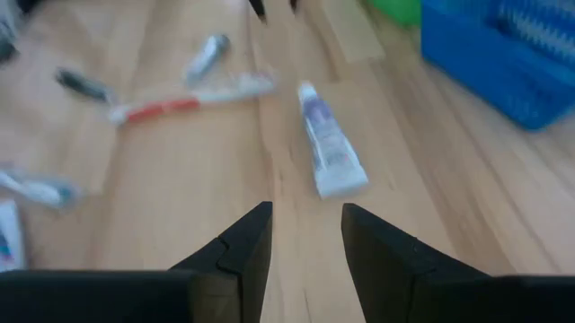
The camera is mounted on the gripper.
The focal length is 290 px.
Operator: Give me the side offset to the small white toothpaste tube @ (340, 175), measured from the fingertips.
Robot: 2.9 centimetres right
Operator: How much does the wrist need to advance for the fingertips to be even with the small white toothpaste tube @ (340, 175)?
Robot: ~9.8 centimetres
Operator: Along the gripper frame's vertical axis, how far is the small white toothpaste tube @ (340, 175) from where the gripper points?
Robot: 2.6 centimetres down
